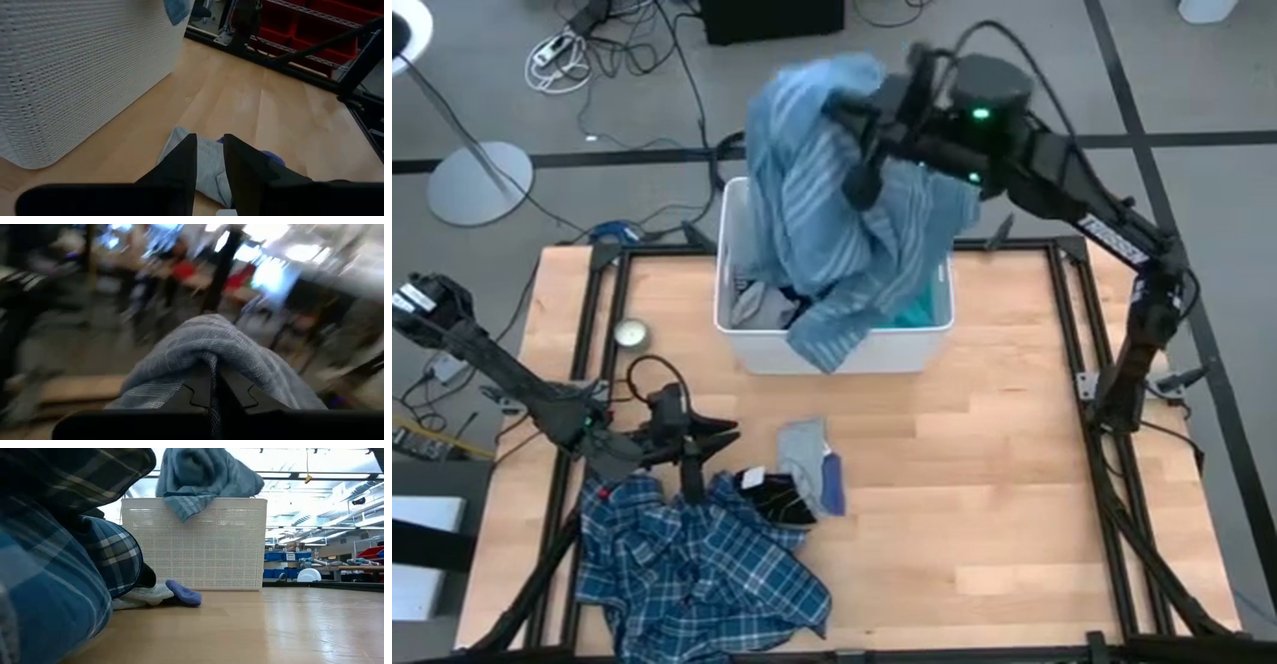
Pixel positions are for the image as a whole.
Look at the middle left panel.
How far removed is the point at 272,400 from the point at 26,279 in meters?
0.60

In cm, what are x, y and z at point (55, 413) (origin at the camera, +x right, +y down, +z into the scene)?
(-41.4, 24.2, 58.2)

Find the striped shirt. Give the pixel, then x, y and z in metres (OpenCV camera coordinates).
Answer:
(206,346), at (0.007, 0.007, 0.097)

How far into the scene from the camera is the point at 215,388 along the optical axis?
91 mm

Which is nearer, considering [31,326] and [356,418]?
[356,418]

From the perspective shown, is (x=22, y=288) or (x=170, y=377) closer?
(x=170, y=377)

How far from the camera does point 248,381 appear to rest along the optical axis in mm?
75

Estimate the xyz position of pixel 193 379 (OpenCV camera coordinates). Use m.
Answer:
(0.000, 0.018, 0.077)

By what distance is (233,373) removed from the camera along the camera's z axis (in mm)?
84

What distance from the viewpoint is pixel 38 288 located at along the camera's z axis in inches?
18.10

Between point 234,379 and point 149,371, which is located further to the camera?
point 149,371

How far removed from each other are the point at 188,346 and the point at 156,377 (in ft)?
0.08

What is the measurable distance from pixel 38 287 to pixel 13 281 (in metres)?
0.04

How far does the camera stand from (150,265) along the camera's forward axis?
8.863 feet

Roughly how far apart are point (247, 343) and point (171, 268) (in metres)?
2.78

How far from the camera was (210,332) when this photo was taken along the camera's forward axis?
0.10 meters

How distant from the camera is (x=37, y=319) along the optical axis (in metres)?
0.49

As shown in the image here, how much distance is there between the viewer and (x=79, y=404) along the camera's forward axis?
633 mm
